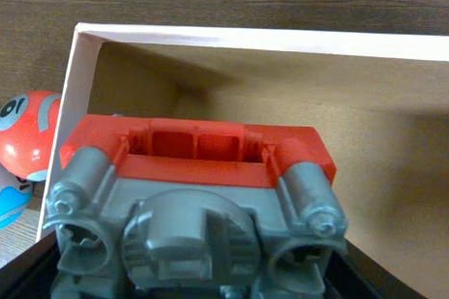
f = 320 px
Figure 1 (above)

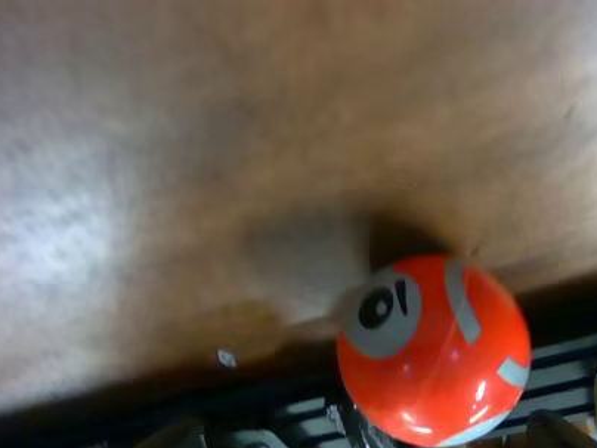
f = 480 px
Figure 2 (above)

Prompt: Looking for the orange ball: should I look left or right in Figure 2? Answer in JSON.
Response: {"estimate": "right"}

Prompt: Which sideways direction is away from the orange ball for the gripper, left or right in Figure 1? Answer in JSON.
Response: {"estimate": "right"}

